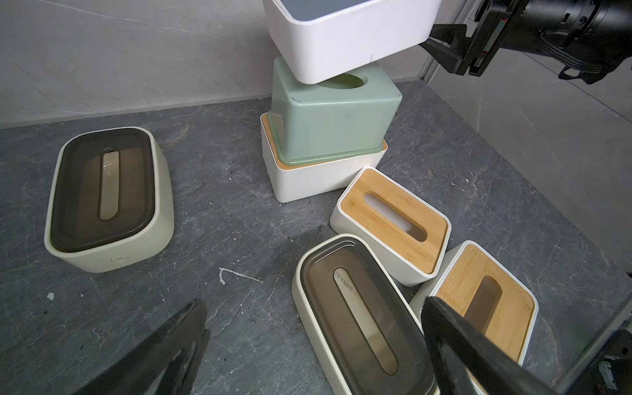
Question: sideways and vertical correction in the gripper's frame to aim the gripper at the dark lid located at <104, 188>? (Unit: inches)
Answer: Left 11.5 inches; down 1.9 inches.

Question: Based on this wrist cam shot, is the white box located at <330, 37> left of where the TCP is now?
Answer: Nope.

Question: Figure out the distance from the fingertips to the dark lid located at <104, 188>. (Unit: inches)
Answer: 14.2 inches.

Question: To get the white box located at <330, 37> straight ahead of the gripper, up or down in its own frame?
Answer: Up.

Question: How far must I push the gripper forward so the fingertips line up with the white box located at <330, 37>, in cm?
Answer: 19.5 centimeters.

